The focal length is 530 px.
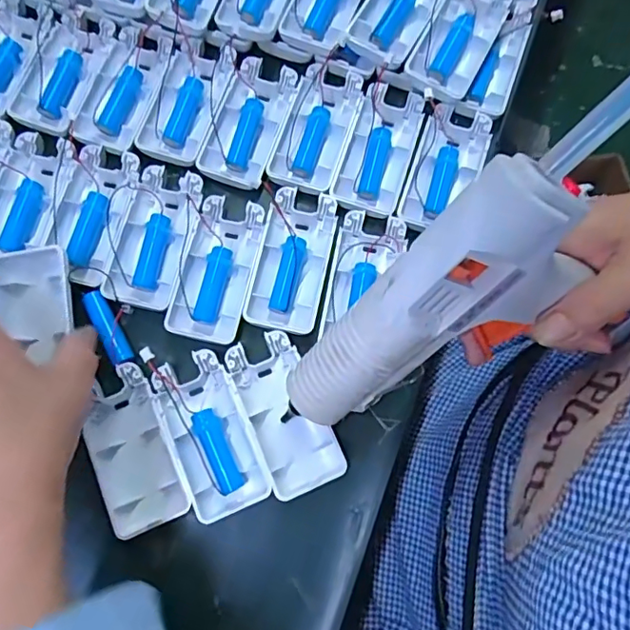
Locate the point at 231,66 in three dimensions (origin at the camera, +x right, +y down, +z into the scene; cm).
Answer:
(-5.8, -17.4, 36.9)

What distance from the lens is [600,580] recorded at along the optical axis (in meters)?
0.192

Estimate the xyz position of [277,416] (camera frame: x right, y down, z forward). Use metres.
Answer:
(-0.023, 0.061, 0.319)

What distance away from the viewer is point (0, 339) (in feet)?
0.790

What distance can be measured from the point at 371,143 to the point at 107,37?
203 mm

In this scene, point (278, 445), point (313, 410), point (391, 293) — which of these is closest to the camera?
point (391, 293)

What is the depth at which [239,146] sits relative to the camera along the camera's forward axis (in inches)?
13.88

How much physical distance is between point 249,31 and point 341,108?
80 mm

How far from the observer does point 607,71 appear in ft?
4.087

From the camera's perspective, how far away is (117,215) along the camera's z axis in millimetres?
337

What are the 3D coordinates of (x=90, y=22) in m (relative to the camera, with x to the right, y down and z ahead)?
(-0.162, -0.211, 0.378)

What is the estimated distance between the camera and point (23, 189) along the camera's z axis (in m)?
0.336

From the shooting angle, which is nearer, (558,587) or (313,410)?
(558,587)

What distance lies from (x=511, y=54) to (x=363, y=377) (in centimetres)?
28.4

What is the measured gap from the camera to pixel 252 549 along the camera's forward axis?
0.304 meters

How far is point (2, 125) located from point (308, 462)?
297mm

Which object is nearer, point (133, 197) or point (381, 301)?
point (381, 301)

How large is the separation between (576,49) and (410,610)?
1.386 meters

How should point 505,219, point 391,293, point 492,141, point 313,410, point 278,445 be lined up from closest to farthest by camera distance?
point 505,219
point 391,293
point 313,410
point 278,445
point 492,141

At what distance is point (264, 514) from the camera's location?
30.7cm

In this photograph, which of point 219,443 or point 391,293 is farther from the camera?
point 219,443

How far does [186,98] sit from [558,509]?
33.0 cm

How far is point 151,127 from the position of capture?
1.166 feet
